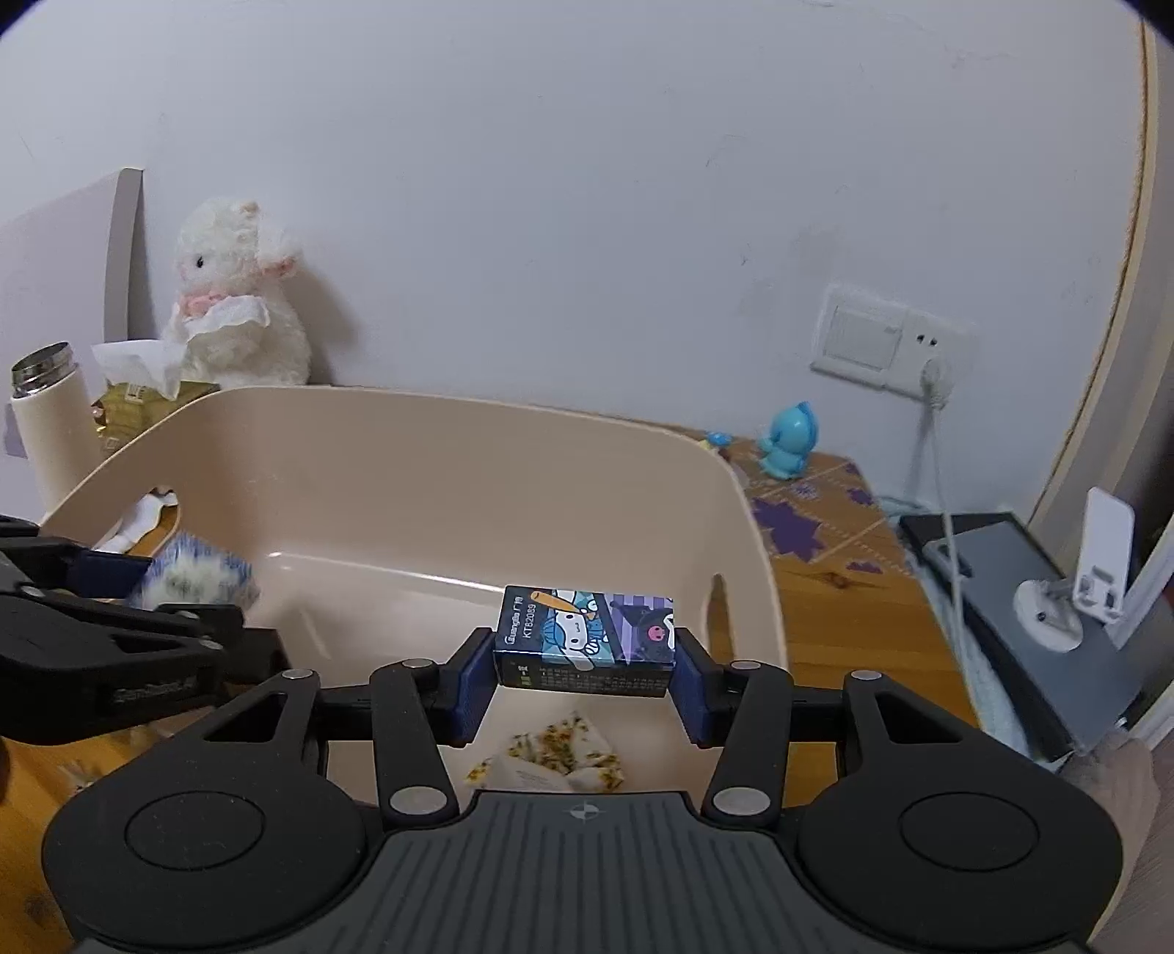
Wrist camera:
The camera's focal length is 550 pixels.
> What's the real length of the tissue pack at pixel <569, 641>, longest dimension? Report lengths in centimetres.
About 4.4 centimetres.
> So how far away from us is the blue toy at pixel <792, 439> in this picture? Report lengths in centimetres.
About 46.4 centimetres.
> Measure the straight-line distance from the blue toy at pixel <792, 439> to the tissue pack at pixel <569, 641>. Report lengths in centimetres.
About 39.4 centimetres.
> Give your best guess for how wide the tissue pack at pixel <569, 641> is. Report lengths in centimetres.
About 2.6 centimetres.
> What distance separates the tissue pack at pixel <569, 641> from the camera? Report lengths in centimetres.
About 13.2 centimetres.
